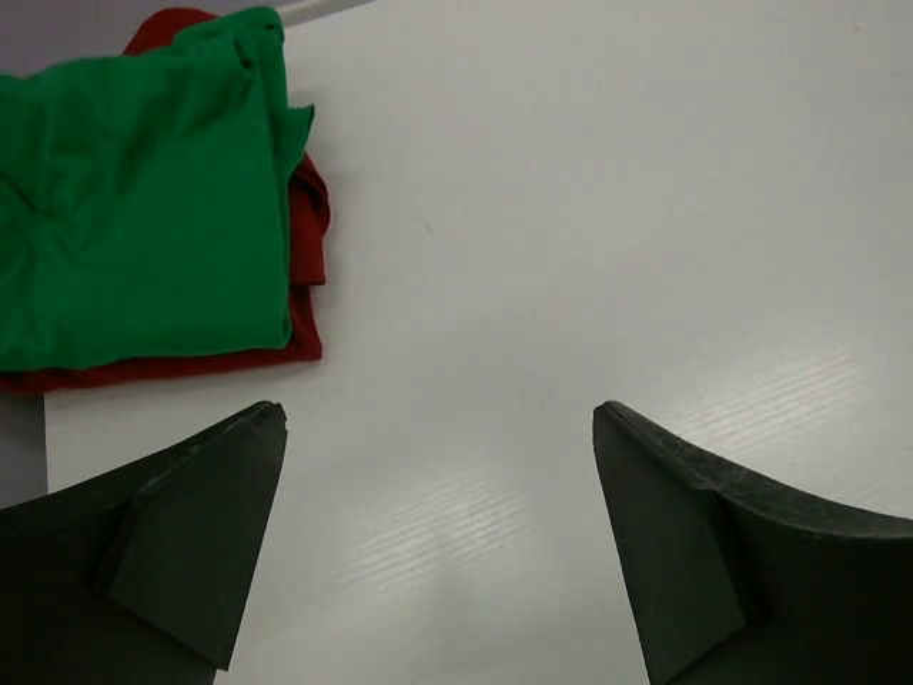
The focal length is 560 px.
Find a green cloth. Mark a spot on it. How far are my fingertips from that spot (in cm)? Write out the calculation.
Where the fingertips would meet: at (438, 411), depth ≈ 14.9 cm
Green cloth: at (147, 164), depth ≈ 32.3 cm
Ahead = object depth − fingertip depth = 32.3 − 14.9 = 17.4 cm
Right of the fingertips ≈ -17.7 cm
Down from the fingertips ≈ -12.5 cm
Total distance = √(ahead² + right² + down²) = √(17.4² + (-17.7)² + (-12.5)²) = 27.8 cm
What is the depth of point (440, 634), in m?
0.293
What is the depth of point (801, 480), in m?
0.305
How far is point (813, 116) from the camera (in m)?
0.396
